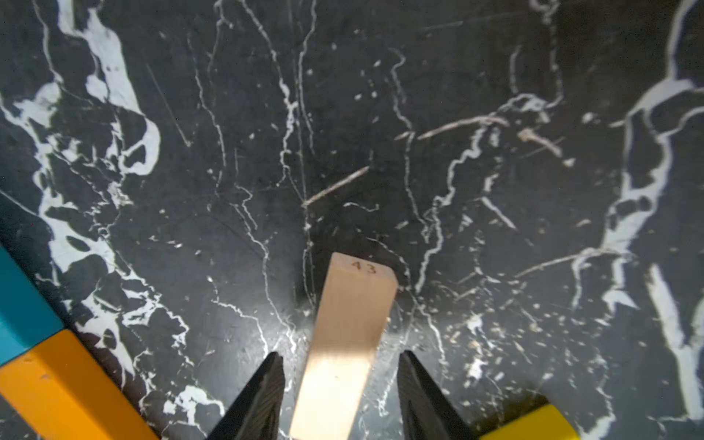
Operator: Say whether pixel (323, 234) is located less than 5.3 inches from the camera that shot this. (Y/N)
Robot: Y.
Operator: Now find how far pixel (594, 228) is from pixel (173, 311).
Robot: The direct distance between pixel (173, 311) and pixel (594, 228) works out to 7.0 inches.
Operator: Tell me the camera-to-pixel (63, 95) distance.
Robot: In camera coordinates, pixel (63, 95) has a depth of 3.6 inches.
